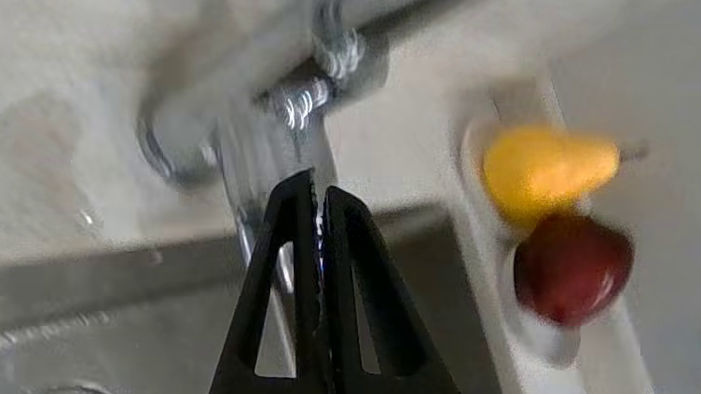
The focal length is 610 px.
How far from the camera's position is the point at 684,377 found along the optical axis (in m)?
0.52

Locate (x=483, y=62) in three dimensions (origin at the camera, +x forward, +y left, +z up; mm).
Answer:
(525, -107, 109)

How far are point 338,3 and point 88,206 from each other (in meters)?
0.13

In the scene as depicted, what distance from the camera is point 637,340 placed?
0.54 m

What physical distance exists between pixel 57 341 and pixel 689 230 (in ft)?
1.62

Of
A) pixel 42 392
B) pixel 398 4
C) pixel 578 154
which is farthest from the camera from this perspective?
pixel 578 154

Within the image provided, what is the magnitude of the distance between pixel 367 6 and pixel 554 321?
1.145ft

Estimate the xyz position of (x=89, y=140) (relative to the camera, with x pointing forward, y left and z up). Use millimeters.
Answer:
(256, 115, 25)

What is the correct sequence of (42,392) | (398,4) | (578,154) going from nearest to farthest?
(398,4) < (42,392) < (578,154)

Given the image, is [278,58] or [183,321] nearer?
[278,58]

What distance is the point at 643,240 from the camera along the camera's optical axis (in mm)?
535

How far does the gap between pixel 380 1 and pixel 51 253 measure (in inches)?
6.15

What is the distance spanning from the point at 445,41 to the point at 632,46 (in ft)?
0.57

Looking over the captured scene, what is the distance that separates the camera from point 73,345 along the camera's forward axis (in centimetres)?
42.4

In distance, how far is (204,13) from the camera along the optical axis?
11.08 inches

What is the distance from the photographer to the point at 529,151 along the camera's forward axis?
49.9 centimetres

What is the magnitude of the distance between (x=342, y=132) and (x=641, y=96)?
27.3 cm

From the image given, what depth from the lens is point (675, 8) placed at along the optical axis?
0.52 meters

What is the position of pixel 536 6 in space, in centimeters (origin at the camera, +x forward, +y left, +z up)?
(45.1, -12.7, 13.2)

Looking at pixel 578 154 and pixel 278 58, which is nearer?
pixel 278 58

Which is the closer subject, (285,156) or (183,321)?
(285,156)

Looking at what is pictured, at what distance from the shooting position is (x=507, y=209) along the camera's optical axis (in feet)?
1.66

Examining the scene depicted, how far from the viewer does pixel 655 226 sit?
0.53m
